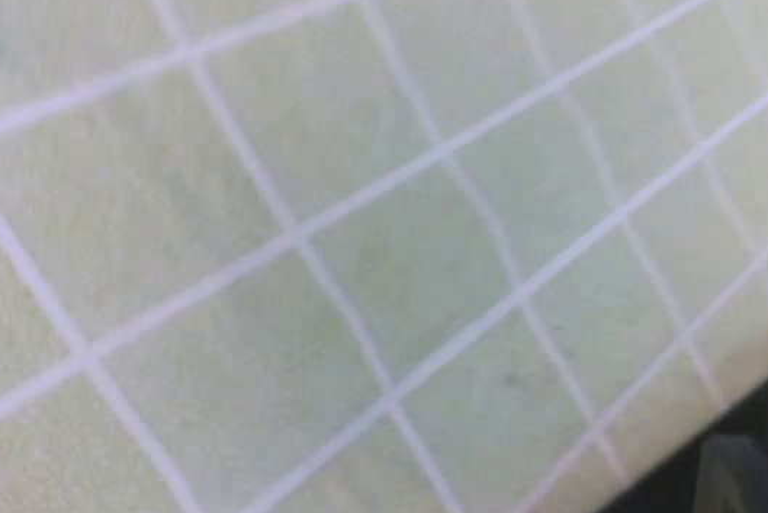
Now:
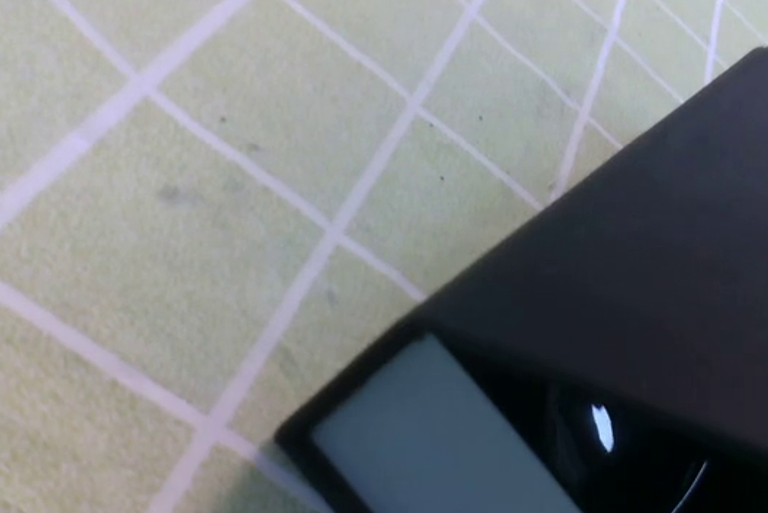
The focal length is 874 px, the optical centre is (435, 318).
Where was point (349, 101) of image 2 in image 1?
[639, 326]
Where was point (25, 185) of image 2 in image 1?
[437, 356]
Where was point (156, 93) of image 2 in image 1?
[524, 301]
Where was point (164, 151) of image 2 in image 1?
[516, 346]
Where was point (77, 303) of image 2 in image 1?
[441, 444]
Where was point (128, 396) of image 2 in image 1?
out of view
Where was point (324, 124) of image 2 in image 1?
[617, 342]
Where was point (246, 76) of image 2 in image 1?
[580, 296]
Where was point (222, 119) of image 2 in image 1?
[556, 328]
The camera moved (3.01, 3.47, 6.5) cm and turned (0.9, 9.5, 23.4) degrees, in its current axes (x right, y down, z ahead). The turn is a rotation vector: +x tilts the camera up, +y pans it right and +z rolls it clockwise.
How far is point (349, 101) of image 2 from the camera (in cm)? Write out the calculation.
In image 1: (639, 326)
Lens distortion: small
Corrected for the turn = (639, 326) rotated by (-0.9, -9.5, -23.4) degrees = (484, 288)
Shift in y = 288 - 101 = 187 px
Pixels from centre = 288 - 318 = -30 px
Depth = (focal length · move down - pixels from centre · move ahead) / shift = (874 · 3.47 - (-30) · 6.5) / 187 = (3032.78 - (-195)) / 187 = 3227.78 / 187 = 17.3 cm
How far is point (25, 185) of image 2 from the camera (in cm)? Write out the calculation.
In image 1: (437, 356)
Lens distortion: small
Corrected for the turn = (437, 356) rotated by (-0.9, -9.5, -23.4) degrees = (313, 395)
Shift in x = 313 - 25 = 288 px
Pixels from centre = 313 - 435 = -122 px
Depth = (focal length · move right - pixels from centre · move ahead) / shift = (874 · 3.01 - (-122) · 6.5) / 288 = (2630.74 - (-793)) / 288 = 3423.74 / 288 = 11.9 cm
